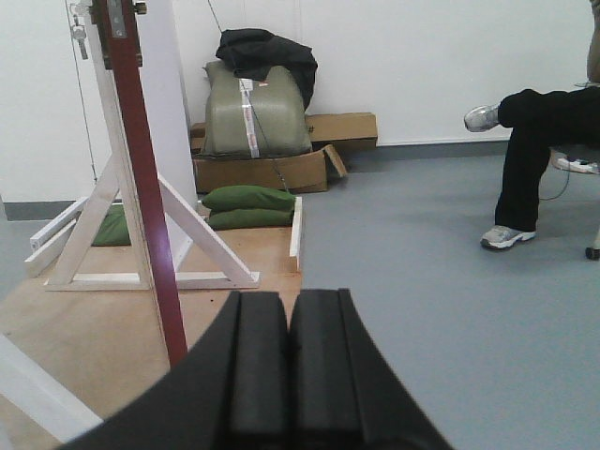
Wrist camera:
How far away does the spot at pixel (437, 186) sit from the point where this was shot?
About 275.9 cm
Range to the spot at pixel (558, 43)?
About 290.1 cm
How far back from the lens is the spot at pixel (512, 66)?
About 296.9 cm
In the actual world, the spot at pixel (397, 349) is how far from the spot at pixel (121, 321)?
About 96.0 cm
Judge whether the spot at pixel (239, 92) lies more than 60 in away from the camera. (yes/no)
Yes
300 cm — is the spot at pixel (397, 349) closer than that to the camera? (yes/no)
Yes
